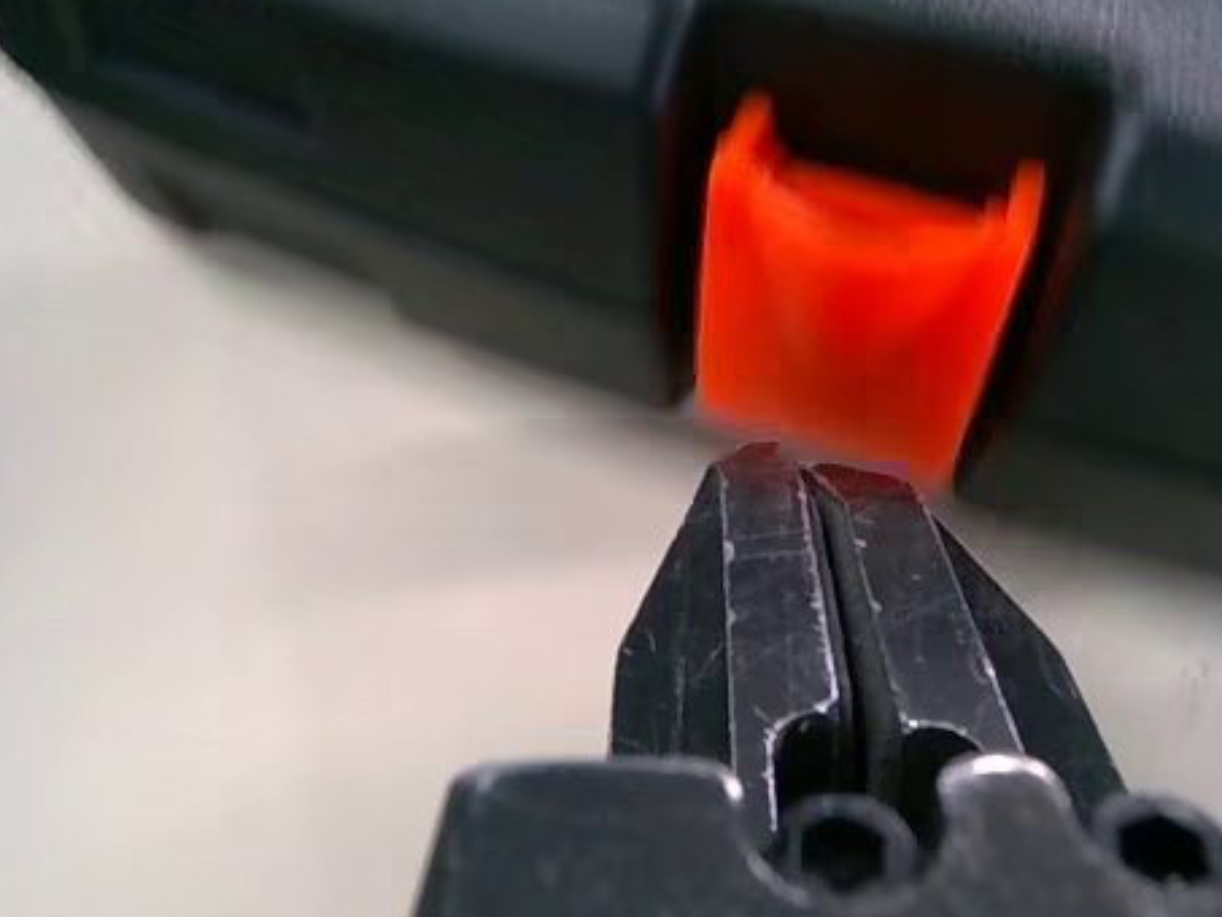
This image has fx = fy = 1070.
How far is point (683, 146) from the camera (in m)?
0.090
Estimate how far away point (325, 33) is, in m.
0.093
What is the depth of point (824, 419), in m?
0.100
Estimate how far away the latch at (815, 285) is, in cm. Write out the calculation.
Actual size: about 2.7 cm
Edges: (699, 258), (1001, 329)
Size in pixels = sqrt((1001 - 699)^2 + (329 - 258)^2) = 310 px
Depth = focal length * actual size / size in pixels = 1070 * 2.7 / 310 = 9.3 cm
